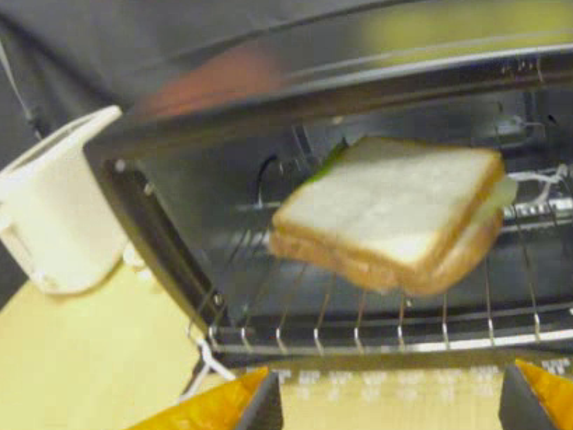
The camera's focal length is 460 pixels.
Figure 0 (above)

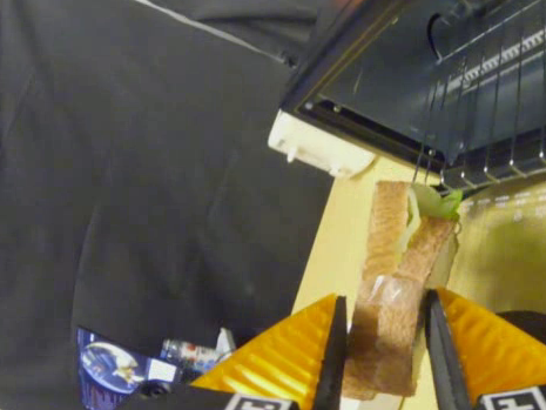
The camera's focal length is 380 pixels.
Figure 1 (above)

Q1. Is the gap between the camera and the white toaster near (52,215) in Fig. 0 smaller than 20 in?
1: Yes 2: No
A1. 1

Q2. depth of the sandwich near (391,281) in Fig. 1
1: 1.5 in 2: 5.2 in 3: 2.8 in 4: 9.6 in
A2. 2

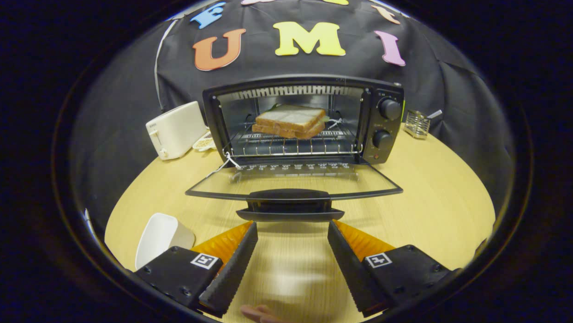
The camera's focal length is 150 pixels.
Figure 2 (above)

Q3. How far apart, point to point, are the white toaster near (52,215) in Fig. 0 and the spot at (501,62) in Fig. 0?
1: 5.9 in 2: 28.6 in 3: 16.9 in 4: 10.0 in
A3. 3

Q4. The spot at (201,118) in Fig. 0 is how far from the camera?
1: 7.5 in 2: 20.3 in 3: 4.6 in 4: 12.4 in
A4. 1

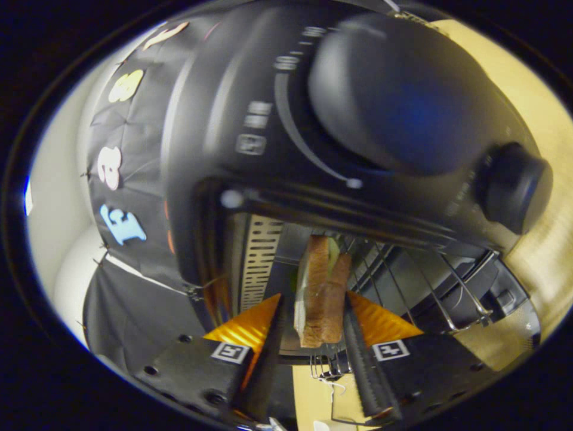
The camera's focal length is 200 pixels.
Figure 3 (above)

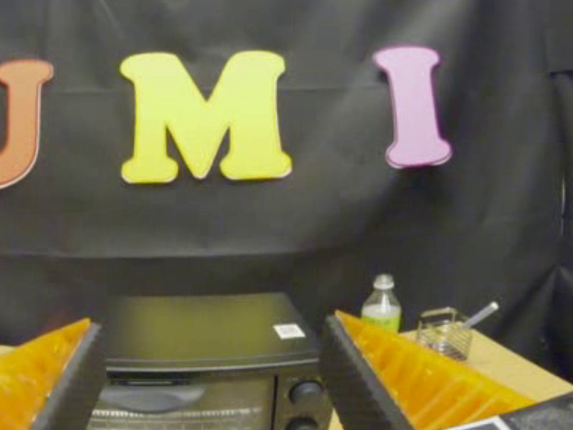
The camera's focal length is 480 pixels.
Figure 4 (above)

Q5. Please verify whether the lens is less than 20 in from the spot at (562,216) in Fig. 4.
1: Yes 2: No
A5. 2

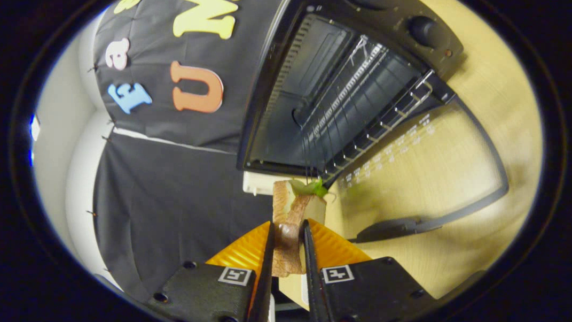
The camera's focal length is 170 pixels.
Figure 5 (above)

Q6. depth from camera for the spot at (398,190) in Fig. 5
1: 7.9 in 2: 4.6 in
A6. 1

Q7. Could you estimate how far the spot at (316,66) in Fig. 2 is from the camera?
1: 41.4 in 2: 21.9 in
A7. 2

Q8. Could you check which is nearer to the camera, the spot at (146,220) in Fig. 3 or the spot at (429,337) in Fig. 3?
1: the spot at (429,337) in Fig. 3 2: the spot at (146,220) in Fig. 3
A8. 1

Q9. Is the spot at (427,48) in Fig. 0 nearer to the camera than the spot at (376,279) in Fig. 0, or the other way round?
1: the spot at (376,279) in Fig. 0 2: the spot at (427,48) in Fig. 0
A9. 2

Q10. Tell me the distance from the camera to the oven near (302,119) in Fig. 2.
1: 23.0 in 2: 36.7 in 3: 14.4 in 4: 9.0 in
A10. 4

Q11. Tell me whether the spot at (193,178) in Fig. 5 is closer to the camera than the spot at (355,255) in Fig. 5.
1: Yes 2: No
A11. 2

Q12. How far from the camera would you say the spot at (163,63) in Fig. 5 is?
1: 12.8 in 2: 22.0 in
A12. 2

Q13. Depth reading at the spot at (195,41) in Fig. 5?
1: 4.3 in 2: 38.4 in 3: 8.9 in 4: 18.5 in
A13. 4

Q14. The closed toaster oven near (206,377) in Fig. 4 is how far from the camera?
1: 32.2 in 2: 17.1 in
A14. 2

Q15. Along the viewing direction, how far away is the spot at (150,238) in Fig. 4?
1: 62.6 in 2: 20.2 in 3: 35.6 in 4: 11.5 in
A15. 3

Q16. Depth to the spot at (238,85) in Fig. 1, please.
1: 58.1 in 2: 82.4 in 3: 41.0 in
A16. 3

